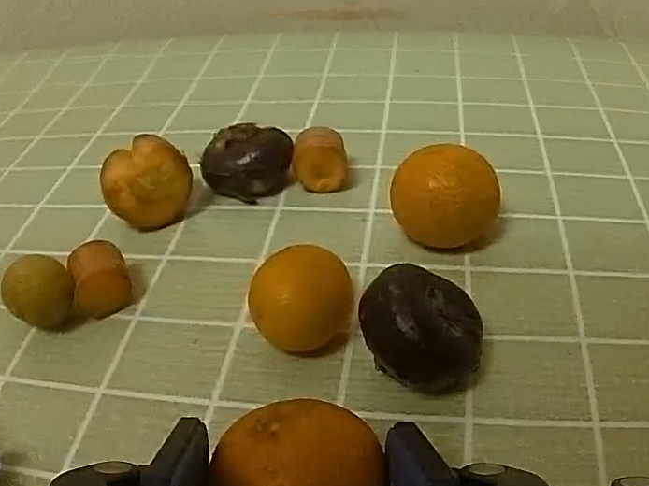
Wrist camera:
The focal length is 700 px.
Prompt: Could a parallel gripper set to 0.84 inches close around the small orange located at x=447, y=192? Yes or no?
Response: No.

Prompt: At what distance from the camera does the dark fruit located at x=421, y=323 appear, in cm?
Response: 18.9 centimetres.

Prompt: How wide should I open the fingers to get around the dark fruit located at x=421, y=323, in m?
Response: 0.038 metres.

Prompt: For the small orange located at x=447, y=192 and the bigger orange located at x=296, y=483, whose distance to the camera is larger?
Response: The small orange.

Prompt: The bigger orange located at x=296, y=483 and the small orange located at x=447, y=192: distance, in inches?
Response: 5.5 inches.

